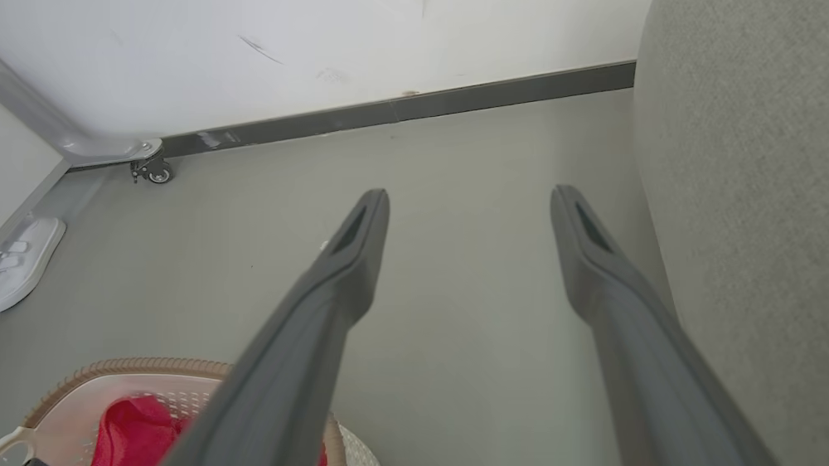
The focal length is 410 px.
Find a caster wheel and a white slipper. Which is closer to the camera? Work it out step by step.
Caster wheel: at (154, 170), depth ≈ 71.0 cm
White slipper: at (21, 263), depth ≈ 63.1 cm
Comparison: 63.1 < 71.0
Answer: white slipper
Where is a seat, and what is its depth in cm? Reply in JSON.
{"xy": [812, 179], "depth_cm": 13.4}
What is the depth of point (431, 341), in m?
0.429
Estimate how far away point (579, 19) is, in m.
0.518
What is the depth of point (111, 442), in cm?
32.5
